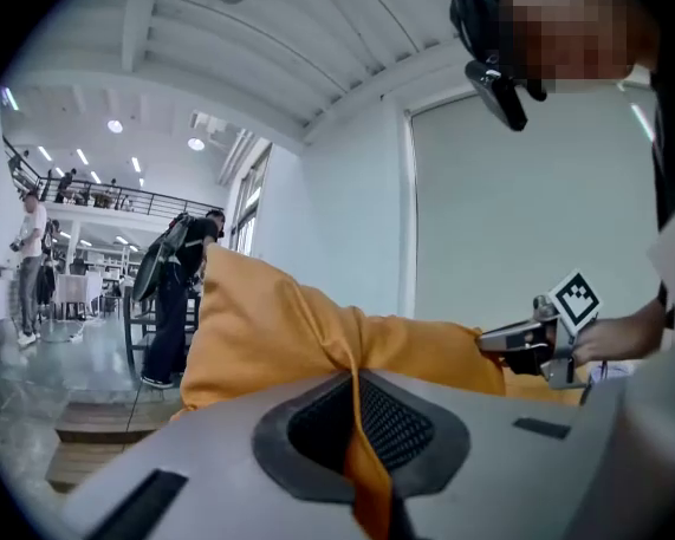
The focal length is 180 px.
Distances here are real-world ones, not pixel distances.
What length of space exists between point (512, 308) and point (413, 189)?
904 millimetres

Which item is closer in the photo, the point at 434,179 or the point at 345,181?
the point at 434,179

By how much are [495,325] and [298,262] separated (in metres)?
1.535

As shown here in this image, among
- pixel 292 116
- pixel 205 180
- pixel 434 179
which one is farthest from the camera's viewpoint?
pixel 205 180

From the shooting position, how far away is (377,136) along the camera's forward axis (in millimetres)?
1121

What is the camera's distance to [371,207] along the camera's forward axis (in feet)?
3.569

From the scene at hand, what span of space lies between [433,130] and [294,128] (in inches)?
57.57

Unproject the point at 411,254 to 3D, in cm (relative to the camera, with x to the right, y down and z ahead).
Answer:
(43.8, -9.4, 99.5)

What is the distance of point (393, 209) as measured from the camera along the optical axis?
972 mm

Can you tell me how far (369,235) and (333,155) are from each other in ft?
3.093

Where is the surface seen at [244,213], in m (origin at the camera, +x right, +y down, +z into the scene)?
(-2.571, -1.566, 4.559)

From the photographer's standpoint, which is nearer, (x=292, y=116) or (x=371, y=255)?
(x=371, y=255)

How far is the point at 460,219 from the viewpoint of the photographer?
84.2cm

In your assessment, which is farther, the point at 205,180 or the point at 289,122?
the point at 205,180

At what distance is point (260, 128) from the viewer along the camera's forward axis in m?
1.493

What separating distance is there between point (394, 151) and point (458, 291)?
0.941 meters

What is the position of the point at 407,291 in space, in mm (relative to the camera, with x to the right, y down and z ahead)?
(394, 120, 957)

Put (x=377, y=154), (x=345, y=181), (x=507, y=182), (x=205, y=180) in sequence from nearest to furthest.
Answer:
(x=507, y=182), (x=377, y=154), (x=345, y=181), (x=205, y=180)

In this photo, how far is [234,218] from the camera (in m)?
5.893

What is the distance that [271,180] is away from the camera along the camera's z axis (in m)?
2.569

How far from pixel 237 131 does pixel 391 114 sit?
19.090 feet

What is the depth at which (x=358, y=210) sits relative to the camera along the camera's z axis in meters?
1.167

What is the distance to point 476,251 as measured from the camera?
76.5 centimetres
